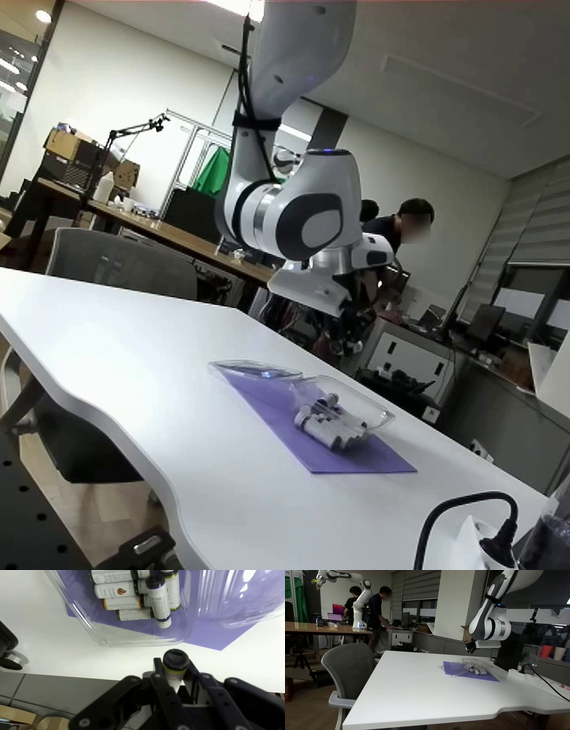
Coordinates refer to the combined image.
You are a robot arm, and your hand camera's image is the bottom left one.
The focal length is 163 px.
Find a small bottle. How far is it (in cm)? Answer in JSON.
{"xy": [175, 675], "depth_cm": 14.5}
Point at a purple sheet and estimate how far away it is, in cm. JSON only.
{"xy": [213, 640], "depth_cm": 33.3}
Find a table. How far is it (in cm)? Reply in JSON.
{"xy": [67, 654], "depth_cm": 45.4}
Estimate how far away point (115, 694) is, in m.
0.102
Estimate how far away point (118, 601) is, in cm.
23.6
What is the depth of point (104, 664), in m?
0.480
